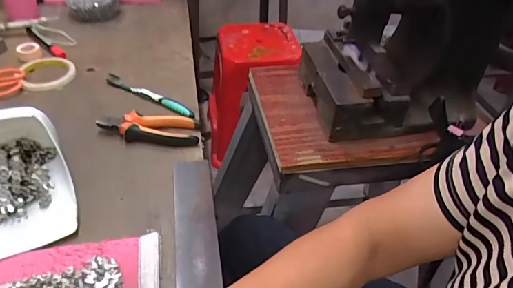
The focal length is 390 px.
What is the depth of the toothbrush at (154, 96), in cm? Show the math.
Opposite edges: (106, 77), (195, 115)
Physical size across the line of sight ≈ 16.4 cm
Apparent size = √((195 − 106)² + (115 − 77)²) = 97 px
Depth = focal length × physical size / apparent size = 390 × 16.4 / 97 = 65.9 cm
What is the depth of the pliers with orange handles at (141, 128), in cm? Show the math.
Opposite edges: (97, 125), (197, 136)
Physical size across the line of sight ≈ 15.3 cm
Apparent size = √((197 − 97)² + (136 − 125)²) = 101 px
Depth = focal length × physical size / apparent size = 390 × 15.3 / 101 = 59.1 cm
